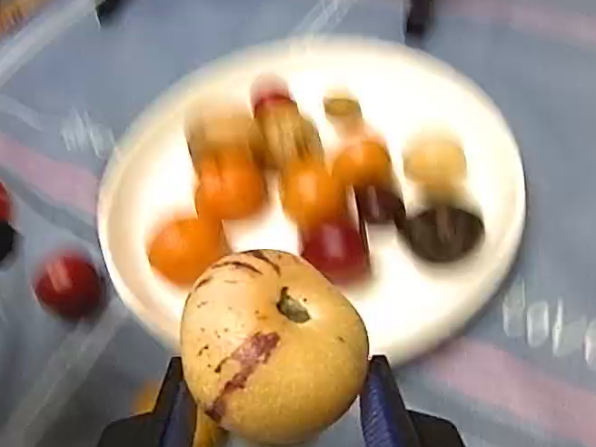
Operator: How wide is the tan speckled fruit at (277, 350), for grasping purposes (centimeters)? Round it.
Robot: 4 cm
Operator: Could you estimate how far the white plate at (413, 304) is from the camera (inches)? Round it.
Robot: 11 in
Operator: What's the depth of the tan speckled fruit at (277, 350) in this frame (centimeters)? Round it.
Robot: 10 cm
